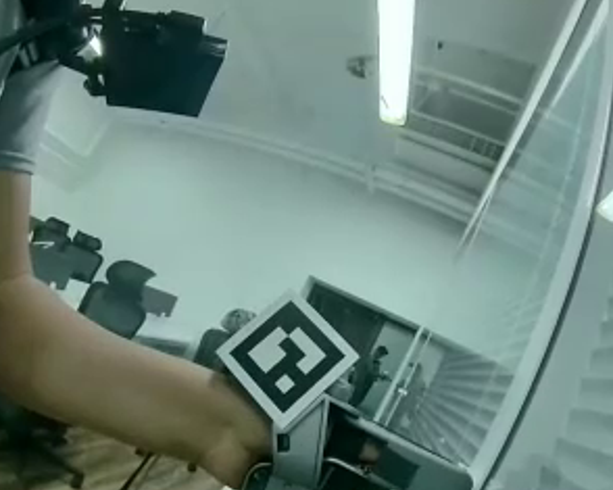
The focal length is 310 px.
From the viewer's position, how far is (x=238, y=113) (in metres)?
4.35

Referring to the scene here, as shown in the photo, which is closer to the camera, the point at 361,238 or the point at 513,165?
the point at 513,165

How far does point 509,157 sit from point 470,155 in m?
1.28

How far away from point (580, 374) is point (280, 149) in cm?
376.2

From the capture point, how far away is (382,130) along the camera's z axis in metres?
3.43

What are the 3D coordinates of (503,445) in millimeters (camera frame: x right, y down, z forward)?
(145, 139, 169)

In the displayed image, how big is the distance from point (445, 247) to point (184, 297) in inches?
116.37

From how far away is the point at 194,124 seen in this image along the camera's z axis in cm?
416.6

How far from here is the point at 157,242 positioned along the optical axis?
3.92 metres

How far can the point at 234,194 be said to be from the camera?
392.1cm

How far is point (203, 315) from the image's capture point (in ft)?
11.39

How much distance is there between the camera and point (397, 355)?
9.984 feet

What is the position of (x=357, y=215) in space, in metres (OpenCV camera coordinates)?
(0.550, -0.329, 3.513)

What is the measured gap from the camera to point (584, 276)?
20.3 centimetres

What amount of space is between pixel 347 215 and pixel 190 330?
2066mm

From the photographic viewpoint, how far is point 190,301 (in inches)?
140.17

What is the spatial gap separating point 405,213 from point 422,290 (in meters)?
0.86

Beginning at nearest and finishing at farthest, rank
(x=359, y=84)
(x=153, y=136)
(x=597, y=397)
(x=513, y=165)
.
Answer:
(x=597, y=397) < (x=513, y=165) < (x=359, y=84) < (x=153, y=136)

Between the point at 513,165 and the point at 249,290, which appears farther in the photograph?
the point at 249,290

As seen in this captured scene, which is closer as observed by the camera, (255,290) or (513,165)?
(513,165)

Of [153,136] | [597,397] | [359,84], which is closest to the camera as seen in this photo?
[597,397]

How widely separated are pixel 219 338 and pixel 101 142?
4.33 metres

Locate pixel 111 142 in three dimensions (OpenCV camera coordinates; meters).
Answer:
(-2.975, -1.705, 4.735)
